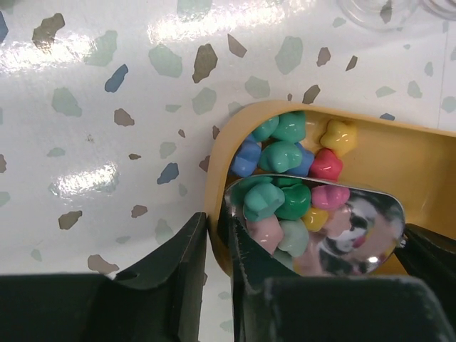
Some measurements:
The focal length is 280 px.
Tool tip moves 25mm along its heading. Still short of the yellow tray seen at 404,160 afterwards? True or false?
true
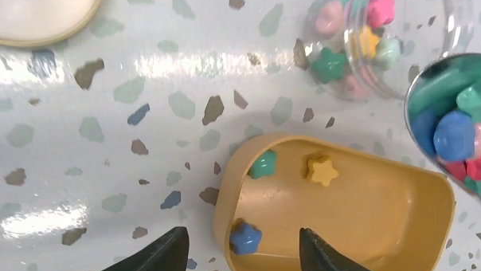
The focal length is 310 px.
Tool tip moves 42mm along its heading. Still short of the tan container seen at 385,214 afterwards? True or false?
true
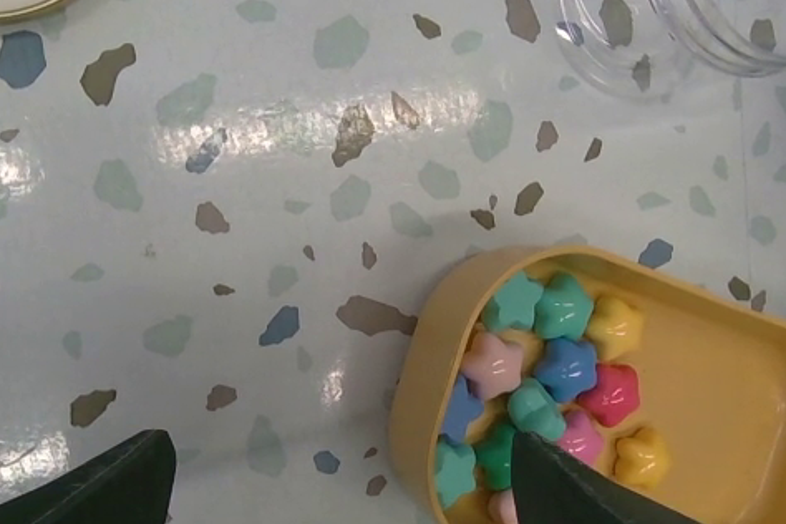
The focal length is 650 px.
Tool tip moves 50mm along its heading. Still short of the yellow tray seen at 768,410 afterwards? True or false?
true
